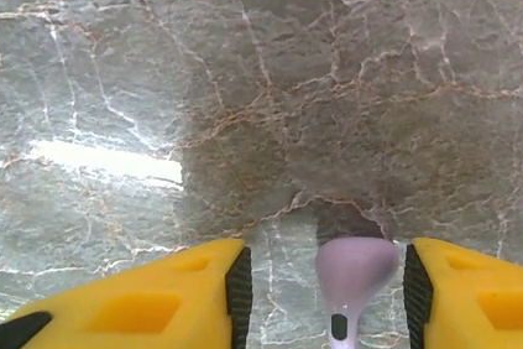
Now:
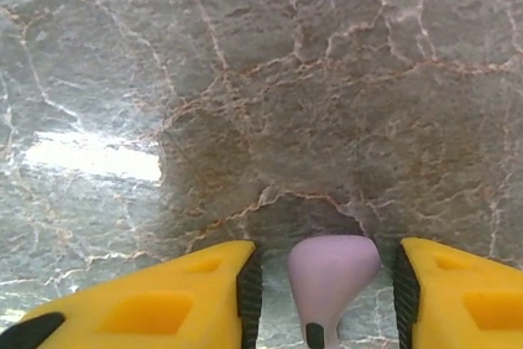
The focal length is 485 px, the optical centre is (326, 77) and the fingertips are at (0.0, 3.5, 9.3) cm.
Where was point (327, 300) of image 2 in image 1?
[349, 296]
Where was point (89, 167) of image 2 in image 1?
[142, 168]
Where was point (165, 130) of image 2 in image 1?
[211, 138]
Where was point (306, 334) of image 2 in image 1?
[330, 324]
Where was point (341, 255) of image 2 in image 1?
[363, 256]
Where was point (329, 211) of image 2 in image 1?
[354, 215]
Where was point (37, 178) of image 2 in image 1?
[95, 177]
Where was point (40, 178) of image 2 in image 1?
[97, 177]
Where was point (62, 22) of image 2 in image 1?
[128, 40]
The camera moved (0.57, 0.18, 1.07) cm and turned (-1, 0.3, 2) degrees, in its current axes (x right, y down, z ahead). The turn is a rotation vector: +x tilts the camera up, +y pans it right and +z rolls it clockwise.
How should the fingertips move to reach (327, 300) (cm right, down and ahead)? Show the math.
In image 1: (349, 296)
Lens distortion: small
With the camera's turn undone = (349, 296) rotated by (1, -0.3, -2) degrees = (354, 285)
Shift in x = 354 - 327 = 27 px
Pixels from centre = 354 - 326 = 28 px
Depth = (focal length · move right - pixels from centre · move ahead) / shift = (485 · 0.57 - 28 · 1.07) / 27 = (276.45 - 29.96) / 27 = 246.49 / 27 = 9.1 cm
Right of the camera = (x - centre x) · depth / focal length = (327 - 326) · 9.1 / 485 = 0.0 cm
Down from the camera = (y - centre y) · depth / focal length = (300 - 77) · 9.1 / 485 = 4.2 cm
From the fingertips = (right, down, depth) - fingertips = (0.0, 4.2, 9.1) - (0.0, 3.5, 9.3) = (0.0, 0.7, -0.2) cm
Between the fingers? yes
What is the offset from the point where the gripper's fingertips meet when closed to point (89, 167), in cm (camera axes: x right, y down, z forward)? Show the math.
In image 1: (142, 168)
Lens distortion: small
With the camera's turn undone = (142, 168) rotated by (1, -0.3, -2) degrees = (143, 166)
Shift in x = 143 - 89 = 54 px
Pixels from centre = 143 - 326 = -183 px
Depth = (focal length · move right - pixels from centre · move ahead) / shift = (485 · 0.57 - (-183) · 1.07) / 54 = (276.45 - (-195.81)) / 54 = 472.26 / 54 = 8.7 cm
Right of the camera = (x - centre x) · depth / focal length = (89 - 326) · 8.7 / 485 = -4.3 cm
Down from the camera = (y - centre y) · depth / focal length = (167 - 77) · 8.7 / 485 = 1.6 cm
From the fingertips = (right, down, depth) - fingertips = (-4.3, 1.6, 8.7) - (0.0, 3.5, 9.3) = (-4.3, -1.9, -0.6) cm
Between the fingers? no
